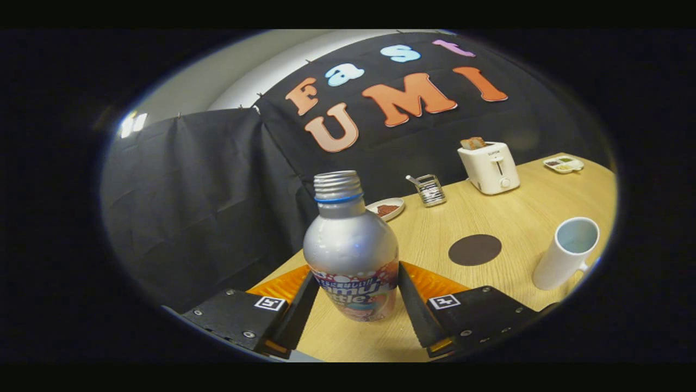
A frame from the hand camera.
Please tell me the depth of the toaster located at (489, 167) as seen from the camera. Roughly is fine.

Somewhere near 37 centimeters.

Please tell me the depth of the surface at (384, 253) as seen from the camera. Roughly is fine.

Somewhere near 10 centimeters.

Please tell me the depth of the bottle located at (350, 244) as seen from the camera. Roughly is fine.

Somewhere near 10 centimeters.

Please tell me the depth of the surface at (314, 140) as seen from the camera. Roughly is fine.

Somewhere near 112 centimeters.

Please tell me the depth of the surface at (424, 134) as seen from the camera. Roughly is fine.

Somewhere near 73 centimeters.

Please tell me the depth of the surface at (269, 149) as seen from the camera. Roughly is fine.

Somewhere near 122 centimeters.

